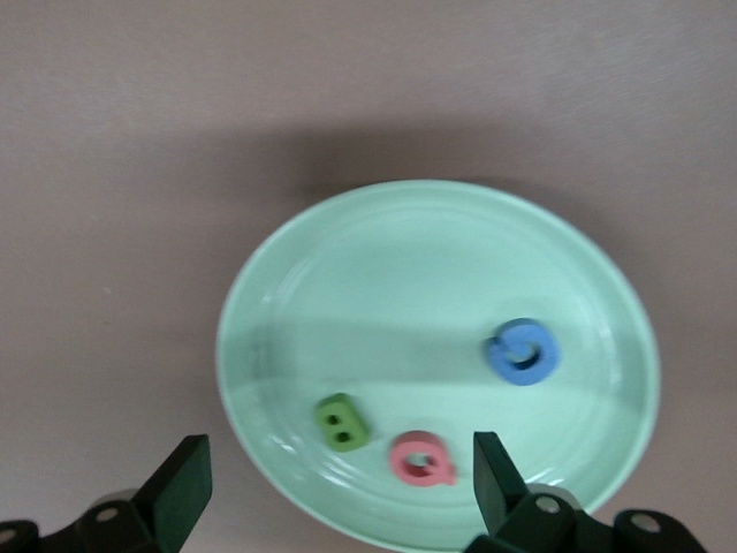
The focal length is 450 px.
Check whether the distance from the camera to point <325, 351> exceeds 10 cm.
Yes
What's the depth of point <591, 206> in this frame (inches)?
7 in
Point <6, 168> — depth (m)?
0.23 m
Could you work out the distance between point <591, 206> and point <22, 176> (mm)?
283 mm
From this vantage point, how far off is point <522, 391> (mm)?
217 mm
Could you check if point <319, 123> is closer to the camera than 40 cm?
Yes
